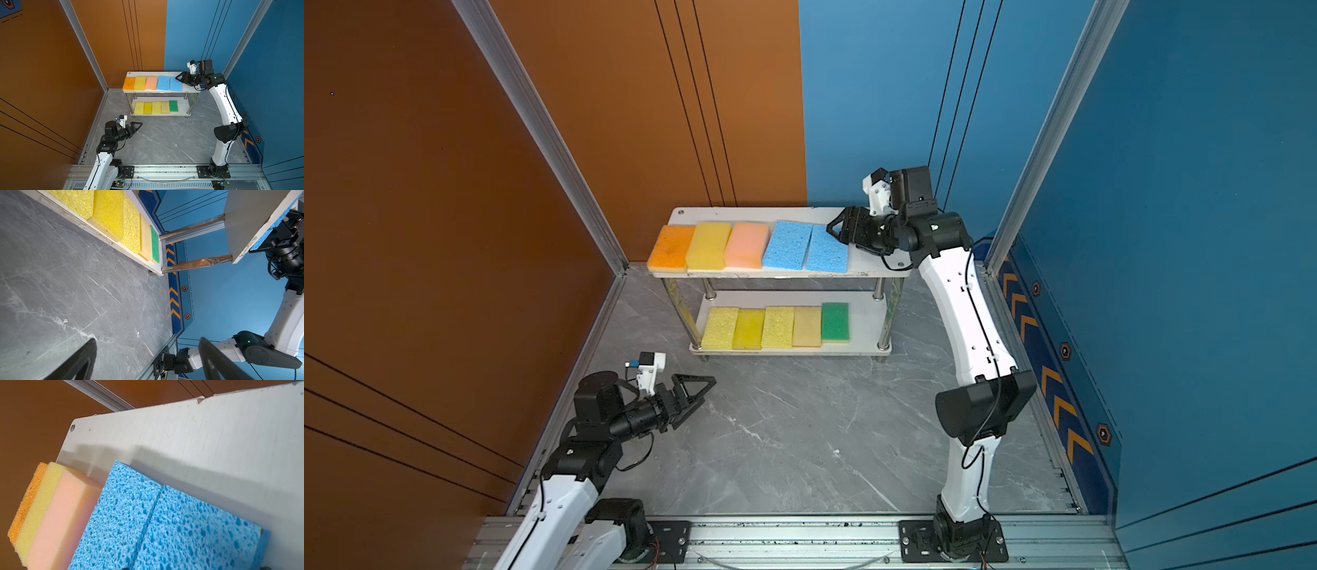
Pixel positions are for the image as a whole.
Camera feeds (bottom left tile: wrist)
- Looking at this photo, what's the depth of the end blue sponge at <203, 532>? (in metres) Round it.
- Looks like 0.11m.
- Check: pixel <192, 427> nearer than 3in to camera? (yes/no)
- no
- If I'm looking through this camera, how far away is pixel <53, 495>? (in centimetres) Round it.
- 26cm from the camera.
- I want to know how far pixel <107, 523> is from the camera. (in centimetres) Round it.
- Somewhere near 18cm.
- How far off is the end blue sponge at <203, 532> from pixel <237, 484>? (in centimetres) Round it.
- Around 3cm.
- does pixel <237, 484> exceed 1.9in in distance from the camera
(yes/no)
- yes
